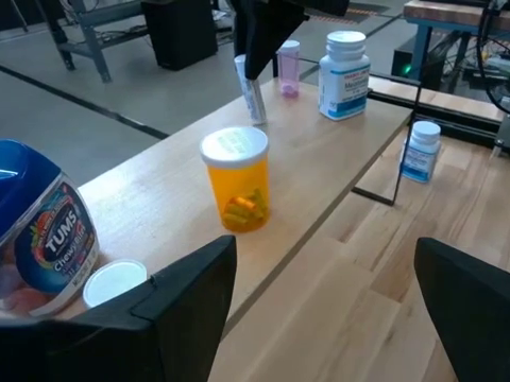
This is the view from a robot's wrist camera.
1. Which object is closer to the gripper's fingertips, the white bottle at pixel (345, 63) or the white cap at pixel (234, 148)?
The white cap.
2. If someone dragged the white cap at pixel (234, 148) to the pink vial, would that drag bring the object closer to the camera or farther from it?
Farther.
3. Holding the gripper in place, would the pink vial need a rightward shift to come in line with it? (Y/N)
Y.
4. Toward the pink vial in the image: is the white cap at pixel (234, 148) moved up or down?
Up.
